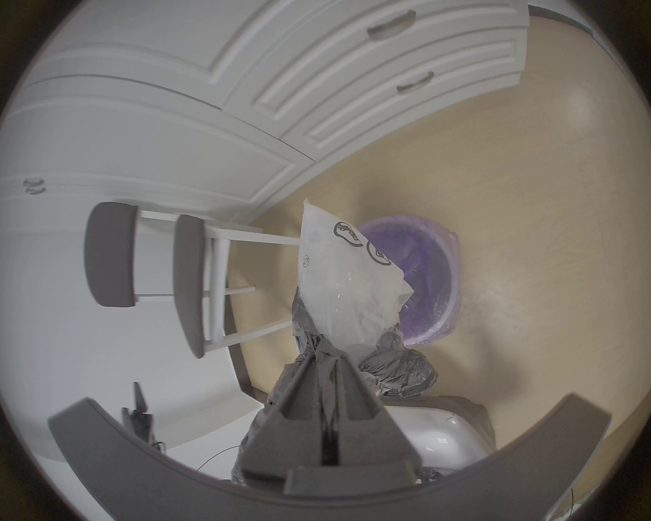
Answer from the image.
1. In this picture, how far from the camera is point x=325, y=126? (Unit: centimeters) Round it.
Its depth is about 43 cm.
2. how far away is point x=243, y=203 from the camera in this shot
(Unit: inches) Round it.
Somewhere near 29 in.
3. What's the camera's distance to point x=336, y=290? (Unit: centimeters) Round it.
10 cm.
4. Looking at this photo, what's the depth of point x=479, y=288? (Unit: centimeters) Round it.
37 cm.
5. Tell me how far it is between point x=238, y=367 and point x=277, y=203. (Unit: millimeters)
Best guess: 1070 mm.
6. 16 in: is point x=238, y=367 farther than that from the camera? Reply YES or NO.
YES
